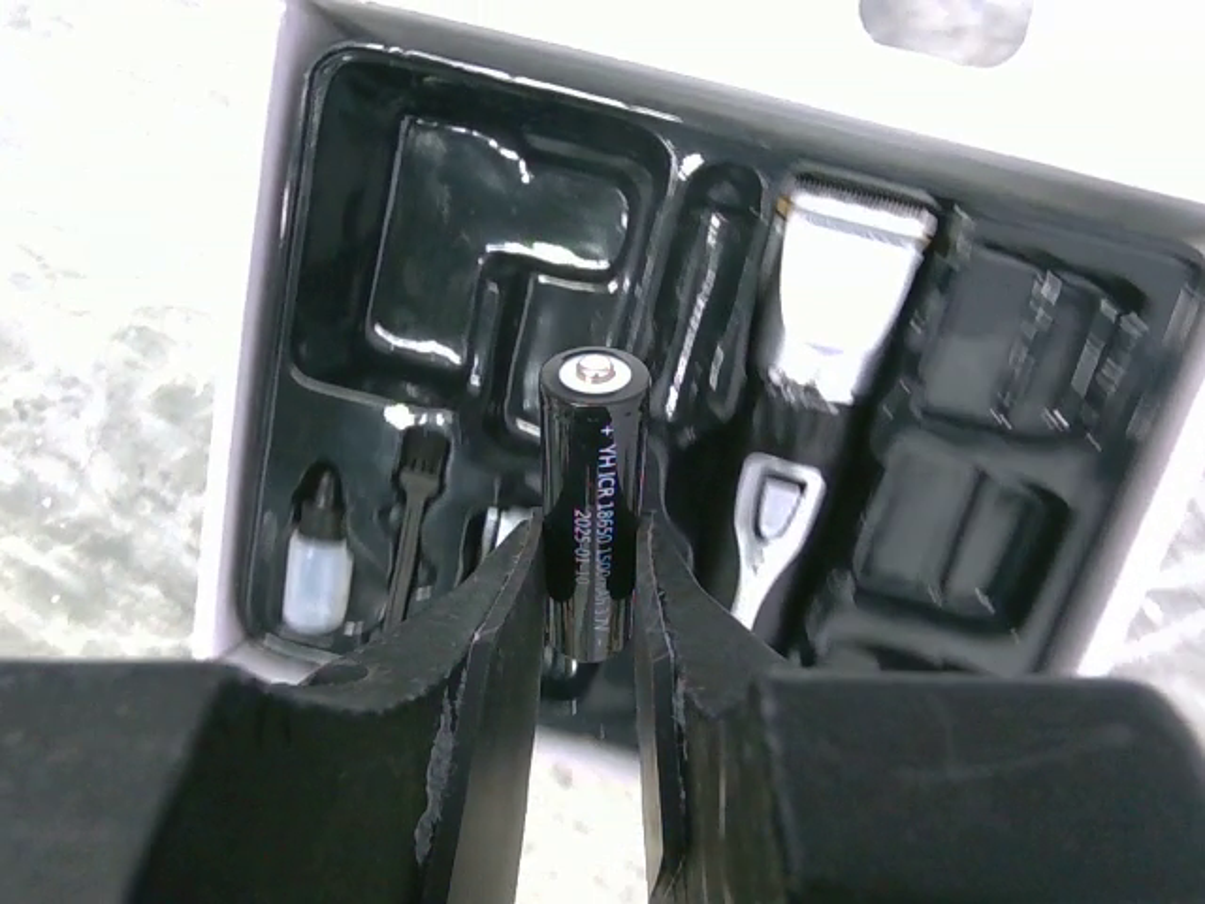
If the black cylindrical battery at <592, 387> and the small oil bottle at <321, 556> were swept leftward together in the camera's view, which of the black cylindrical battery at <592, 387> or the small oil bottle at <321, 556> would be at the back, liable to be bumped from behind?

The black cylindrical battery.

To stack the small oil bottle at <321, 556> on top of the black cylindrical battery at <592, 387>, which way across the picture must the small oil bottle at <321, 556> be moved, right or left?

Right.

